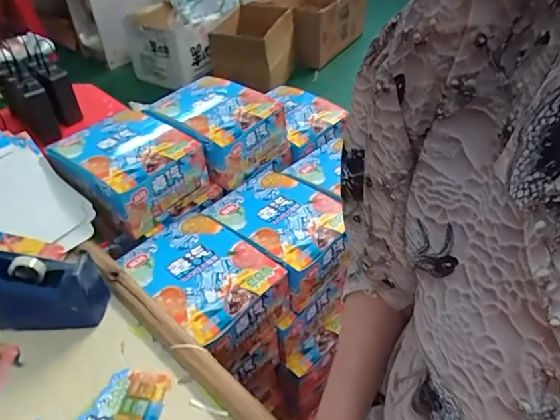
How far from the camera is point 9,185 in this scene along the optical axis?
2.251ft

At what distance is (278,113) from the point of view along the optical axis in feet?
2.573

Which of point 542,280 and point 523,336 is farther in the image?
point 523,336

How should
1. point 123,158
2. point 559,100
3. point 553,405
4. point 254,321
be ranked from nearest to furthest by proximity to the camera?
point 559,100 → point 553,405 → point 254,321 → point 123,158

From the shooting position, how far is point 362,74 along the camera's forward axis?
11.69 inches

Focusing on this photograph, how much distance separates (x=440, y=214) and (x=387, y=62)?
0.089 metres

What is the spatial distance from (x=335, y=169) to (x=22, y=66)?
0.770 metres

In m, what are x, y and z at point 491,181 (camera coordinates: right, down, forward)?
(0.097, -0.013, 0.214)

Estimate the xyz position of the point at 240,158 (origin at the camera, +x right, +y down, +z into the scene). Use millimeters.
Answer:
(-64, -83, 746)

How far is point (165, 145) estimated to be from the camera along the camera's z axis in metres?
0.691

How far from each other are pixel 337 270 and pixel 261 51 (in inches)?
54.58

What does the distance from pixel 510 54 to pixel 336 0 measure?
6.941ft

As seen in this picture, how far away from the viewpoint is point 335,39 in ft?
7.347

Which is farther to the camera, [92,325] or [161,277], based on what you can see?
[161,277]

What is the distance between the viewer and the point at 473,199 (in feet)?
0.745

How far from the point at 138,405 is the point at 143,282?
174mm

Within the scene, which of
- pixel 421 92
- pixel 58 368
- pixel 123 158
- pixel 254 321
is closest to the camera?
pixel 421 92

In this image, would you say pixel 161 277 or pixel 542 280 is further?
pixel 161 277

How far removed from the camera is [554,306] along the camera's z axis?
0.175 m

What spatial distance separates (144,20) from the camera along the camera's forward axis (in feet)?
7.418

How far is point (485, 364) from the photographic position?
0.746 ft

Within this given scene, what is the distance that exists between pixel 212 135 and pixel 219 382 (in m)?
0.383

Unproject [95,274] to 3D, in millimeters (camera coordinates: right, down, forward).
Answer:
(-212, 74, 532)
